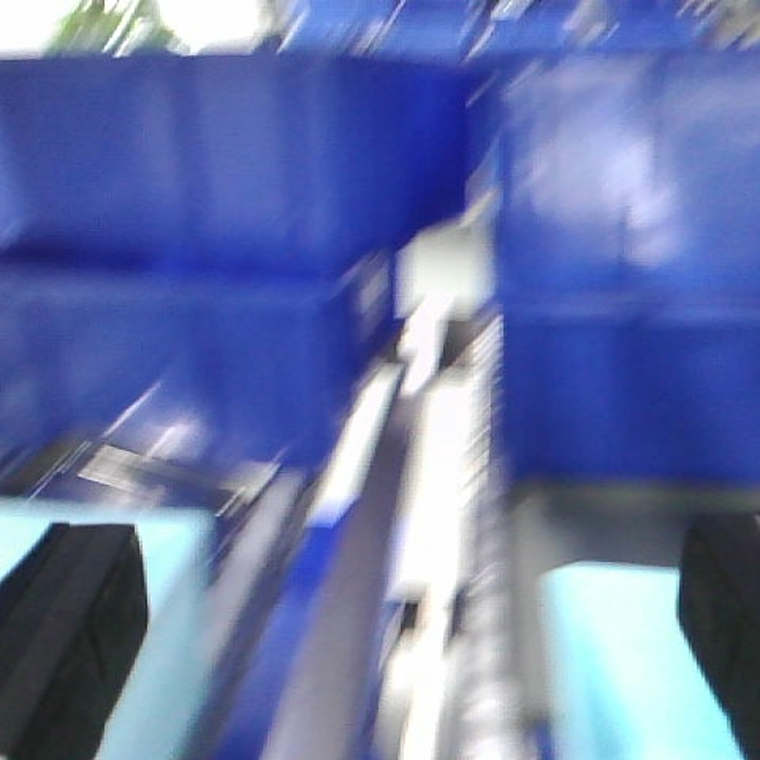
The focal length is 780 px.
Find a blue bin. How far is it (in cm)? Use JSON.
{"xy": [706, 220], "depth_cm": 53.7}
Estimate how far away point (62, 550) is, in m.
0.102
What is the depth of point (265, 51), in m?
0.550
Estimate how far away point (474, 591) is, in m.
0.514
